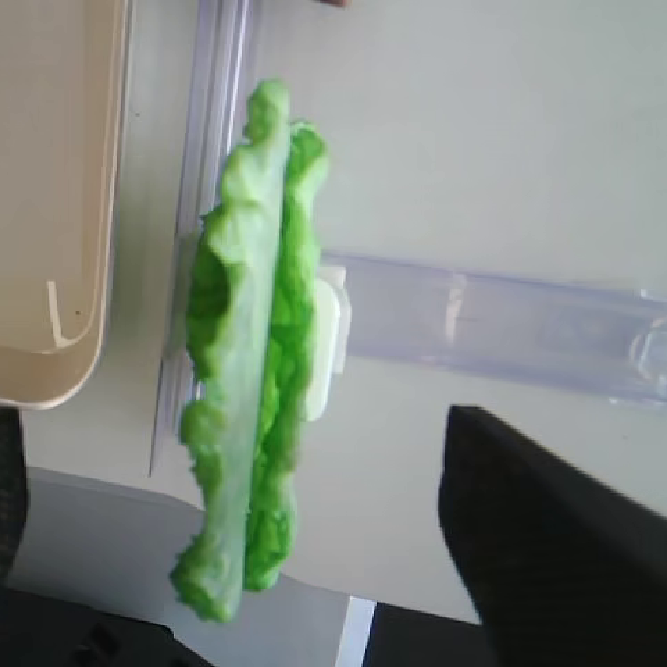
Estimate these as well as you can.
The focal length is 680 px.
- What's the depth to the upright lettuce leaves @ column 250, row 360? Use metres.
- 0.113 m
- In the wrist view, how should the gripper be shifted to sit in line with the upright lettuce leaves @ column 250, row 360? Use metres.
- 0.003 m to the right; 0.019 m up
